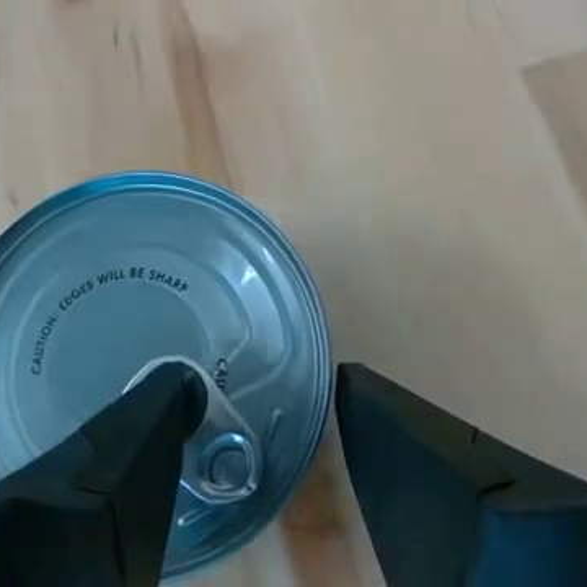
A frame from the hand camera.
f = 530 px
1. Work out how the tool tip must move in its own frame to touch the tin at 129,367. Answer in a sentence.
Seen from the gripper's frame, the fingertips reach the tin at 129,367 by moving 1.1 inches to the left, 0.1 inches up and 0.2 inches forward.
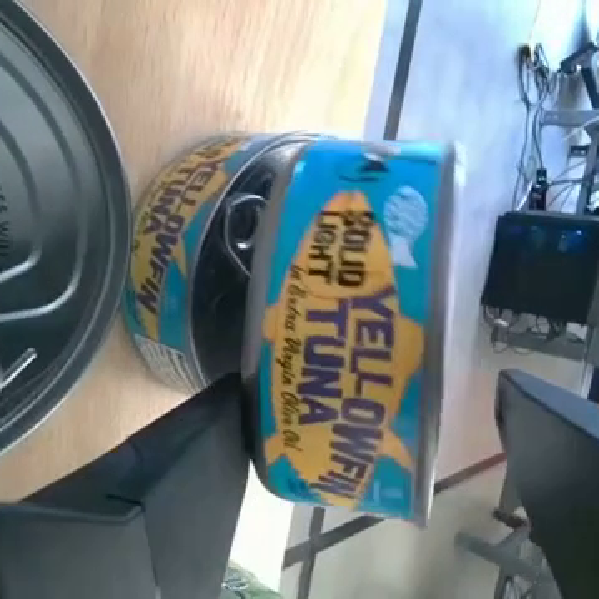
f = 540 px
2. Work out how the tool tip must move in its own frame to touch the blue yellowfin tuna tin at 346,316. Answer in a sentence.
Seen from the gripper's frame, the fingertips reach the blue yellowfin tuna tin at 346,316 by moving 0.3 inches to the left, 0.8 inches up and 0.5 inches back.
